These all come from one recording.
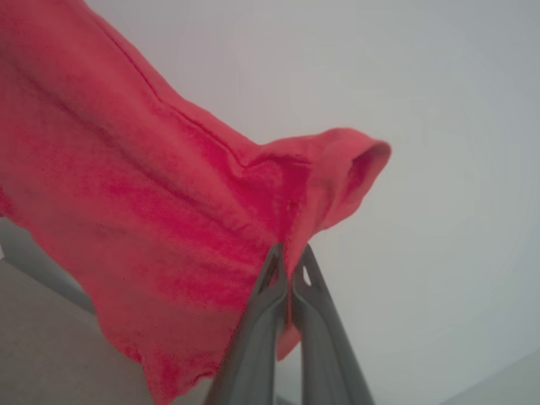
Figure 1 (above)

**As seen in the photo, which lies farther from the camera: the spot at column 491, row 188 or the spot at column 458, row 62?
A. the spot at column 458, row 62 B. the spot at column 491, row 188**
B.

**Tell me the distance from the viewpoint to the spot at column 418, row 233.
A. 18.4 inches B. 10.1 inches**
B.

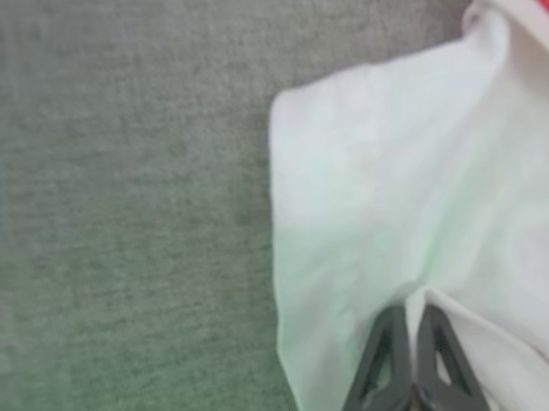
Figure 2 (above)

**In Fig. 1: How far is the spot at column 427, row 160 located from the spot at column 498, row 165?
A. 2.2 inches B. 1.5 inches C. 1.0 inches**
A.

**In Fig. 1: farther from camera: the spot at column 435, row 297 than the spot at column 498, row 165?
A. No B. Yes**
B.

